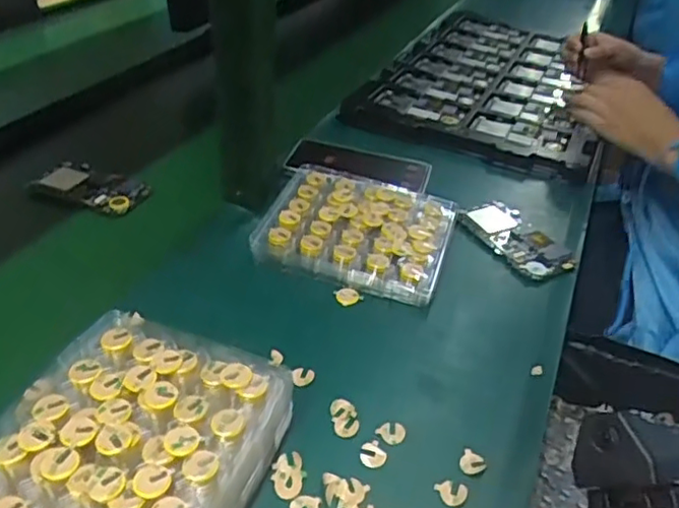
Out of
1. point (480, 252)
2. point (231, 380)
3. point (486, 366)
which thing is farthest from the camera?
point (480, 252)

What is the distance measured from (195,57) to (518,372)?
0.42 meters

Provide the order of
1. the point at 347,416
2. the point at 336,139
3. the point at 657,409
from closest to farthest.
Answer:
1. the point at 347,416
2. the point at 657,409
3. the point at 336,139

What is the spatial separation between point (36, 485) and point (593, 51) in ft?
2.92

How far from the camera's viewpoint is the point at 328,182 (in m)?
0.65

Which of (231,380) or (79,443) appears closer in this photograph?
(79,443)

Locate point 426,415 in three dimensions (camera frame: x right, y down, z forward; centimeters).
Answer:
(6.4, 11.8, 45.6)

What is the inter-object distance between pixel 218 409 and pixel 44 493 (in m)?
0.10

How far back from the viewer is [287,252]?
1.837 ft

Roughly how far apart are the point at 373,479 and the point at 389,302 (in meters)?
0.18

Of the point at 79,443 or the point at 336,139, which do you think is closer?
the point at 79,443

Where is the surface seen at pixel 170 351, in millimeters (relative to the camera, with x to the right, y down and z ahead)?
(-111, 64, 409)

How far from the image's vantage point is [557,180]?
736mm

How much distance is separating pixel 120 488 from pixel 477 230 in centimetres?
42.8

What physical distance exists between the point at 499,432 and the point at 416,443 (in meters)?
0.06

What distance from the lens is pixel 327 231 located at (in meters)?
0.58

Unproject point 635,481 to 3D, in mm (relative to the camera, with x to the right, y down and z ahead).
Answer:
(116, 89, 243)

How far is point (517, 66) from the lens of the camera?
1030 mm

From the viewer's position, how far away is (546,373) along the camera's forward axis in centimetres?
49.6

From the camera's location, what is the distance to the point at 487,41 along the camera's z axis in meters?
1.09

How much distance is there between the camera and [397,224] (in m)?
0.59

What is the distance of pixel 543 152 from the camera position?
770 mm

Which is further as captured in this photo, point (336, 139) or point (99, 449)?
point (336, 139)
